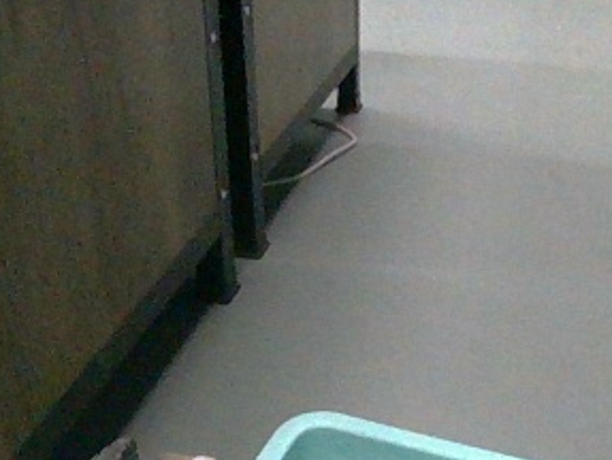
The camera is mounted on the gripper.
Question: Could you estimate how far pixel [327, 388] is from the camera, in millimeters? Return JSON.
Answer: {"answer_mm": 890}

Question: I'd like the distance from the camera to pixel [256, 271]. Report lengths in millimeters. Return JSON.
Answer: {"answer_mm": 1120}

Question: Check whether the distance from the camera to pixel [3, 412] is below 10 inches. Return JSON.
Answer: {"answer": false}

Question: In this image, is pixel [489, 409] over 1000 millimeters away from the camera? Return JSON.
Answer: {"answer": false}

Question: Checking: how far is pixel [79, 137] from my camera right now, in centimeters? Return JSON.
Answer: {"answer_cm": 72.9}

